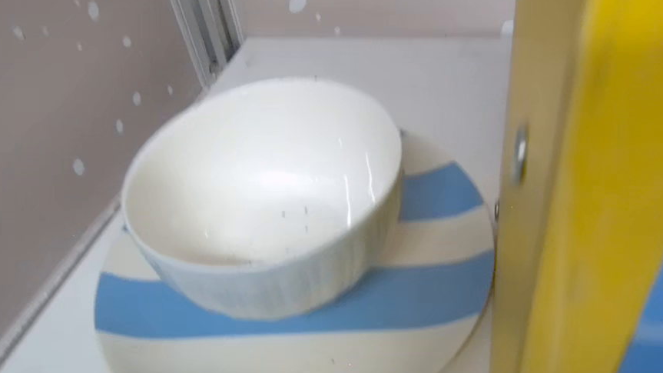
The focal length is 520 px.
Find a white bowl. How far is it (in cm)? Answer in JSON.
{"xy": [263, 181], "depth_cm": 27.0}
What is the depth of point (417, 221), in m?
0.27
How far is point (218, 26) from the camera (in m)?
0.47
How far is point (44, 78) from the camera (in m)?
0.34
